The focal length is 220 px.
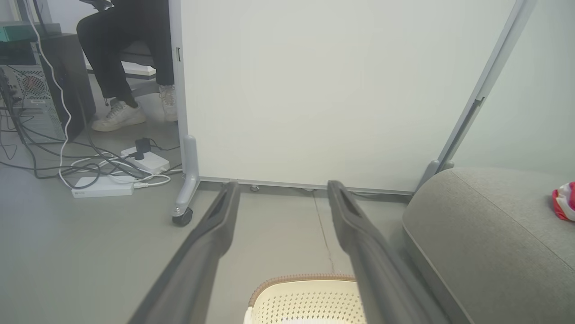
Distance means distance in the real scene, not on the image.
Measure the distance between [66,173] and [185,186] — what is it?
487mm

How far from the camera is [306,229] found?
72.5cm

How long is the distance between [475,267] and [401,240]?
0.325 meters

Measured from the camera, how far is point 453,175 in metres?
0.551

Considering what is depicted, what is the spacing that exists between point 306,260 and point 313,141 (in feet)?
1.223

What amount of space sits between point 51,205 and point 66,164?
0.246m

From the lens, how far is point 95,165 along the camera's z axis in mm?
838

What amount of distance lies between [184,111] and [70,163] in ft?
1.971

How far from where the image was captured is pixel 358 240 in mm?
70

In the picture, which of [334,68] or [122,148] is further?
[122,148]

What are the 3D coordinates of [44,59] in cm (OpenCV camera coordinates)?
(-91.2, -36.4, 77.7)

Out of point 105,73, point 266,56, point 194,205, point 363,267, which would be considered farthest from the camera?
point 105,73

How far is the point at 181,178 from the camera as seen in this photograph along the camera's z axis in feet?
2.877

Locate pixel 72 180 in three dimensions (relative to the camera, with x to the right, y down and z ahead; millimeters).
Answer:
(-748, 86, 746)

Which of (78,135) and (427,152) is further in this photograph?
(78,135)

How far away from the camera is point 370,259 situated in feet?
0.208

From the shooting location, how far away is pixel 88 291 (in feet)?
1.529

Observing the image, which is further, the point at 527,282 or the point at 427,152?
the point at 427,152

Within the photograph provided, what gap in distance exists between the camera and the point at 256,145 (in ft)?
2.433

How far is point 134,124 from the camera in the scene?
127.6cm

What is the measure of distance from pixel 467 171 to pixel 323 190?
0.502 m

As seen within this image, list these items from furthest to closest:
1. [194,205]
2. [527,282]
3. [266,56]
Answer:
[194,205]
[266,56]
[527,282]

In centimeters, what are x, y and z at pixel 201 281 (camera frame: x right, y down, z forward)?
(-2.4, 3.6, 6.3)
